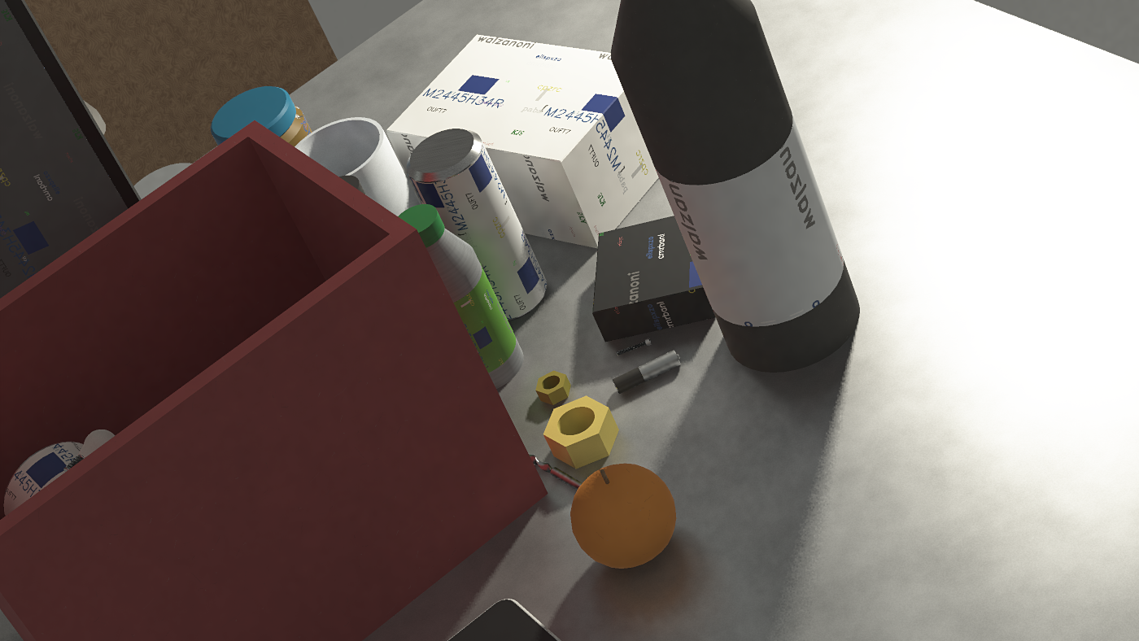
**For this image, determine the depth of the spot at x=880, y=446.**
1.39 metres from the camera.

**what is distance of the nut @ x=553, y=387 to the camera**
Somewhere near 1.53 metres.

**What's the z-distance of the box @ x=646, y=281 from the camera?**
About 1.53 metres.

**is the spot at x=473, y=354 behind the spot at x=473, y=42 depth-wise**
no

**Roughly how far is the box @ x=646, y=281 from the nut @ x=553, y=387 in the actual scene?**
Best guess: 0.09 metres.

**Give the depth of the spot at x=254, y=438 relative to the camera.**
1.31 metres.

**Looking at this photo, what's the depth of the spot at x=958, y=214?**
Its depth is about 1.52 metres.

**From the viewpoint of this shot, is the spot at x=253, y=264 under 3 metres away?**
yes

